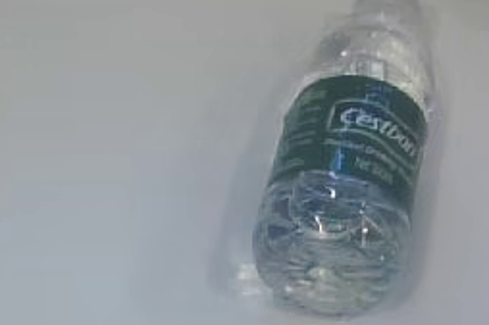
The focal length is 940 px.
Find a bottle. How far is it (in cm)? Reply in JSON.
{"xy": [332, 231], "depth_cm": 35.1}
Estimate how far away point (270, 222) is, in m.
0.36
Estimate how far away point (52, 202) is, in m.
0.43
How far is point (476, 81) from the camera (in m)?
0.46
